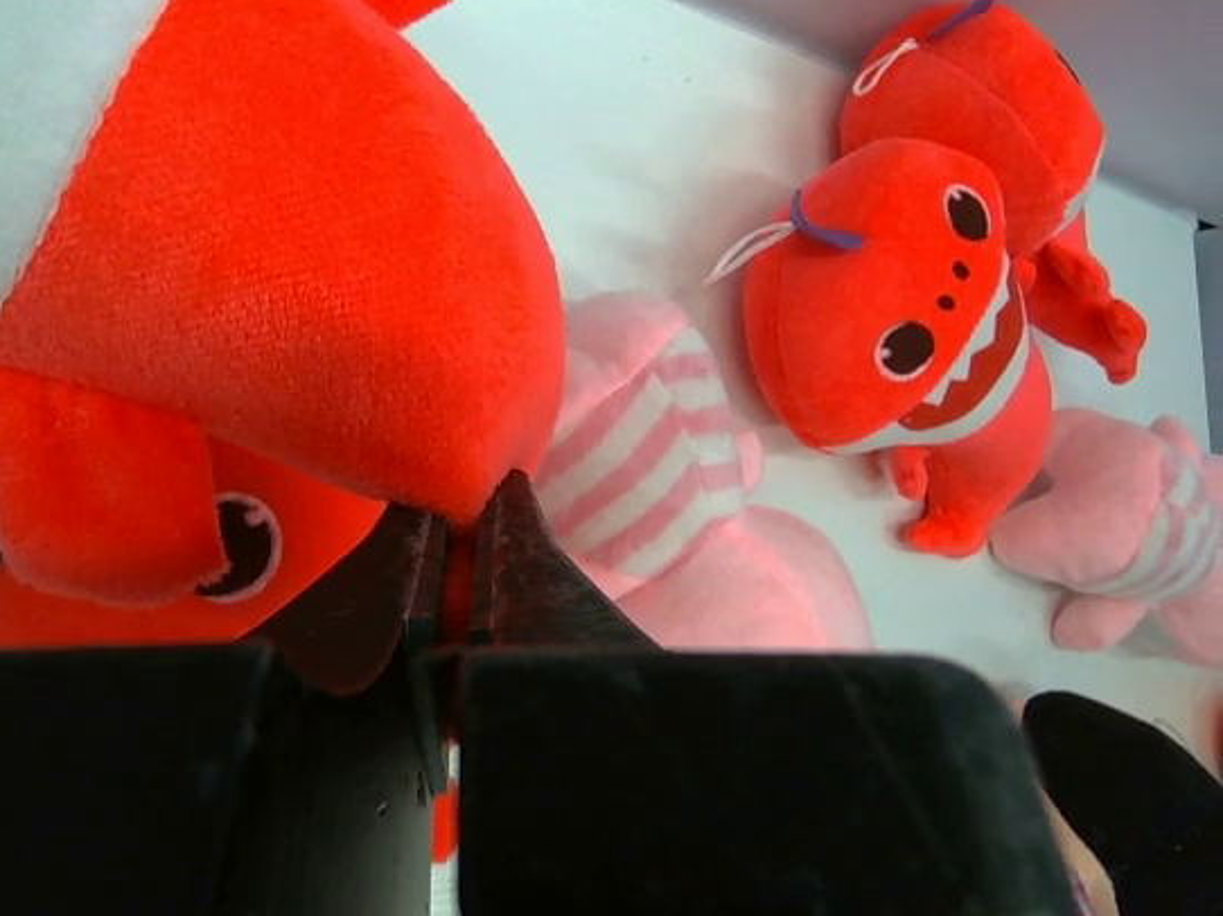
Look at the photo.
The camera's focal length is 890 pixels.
<question>Were this image turned on its side clockwise, would the pink pig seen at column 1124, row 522 be shown below or above the red monster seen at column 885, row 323?
A: below
B: above</question>
<answer>A</answer>
<question>Would the pink pig be in the half of this photo touching the neighbouring image if the neighbour went on the right?
A: yes
B: no</question>
<answer>A</answer>
<question>If y counts upward from the bottom of the image, does min(y of the red monster, y of the pink pig) equal the y of the red monster?
A: yes
B: no</question>
<answer>B</answer>
<question>Taking x to grow rightward, would the offset dx = x_object - x_centre for the red monster be negative or positive?
A: negative
B: positive</question>
<answer>B</answer>
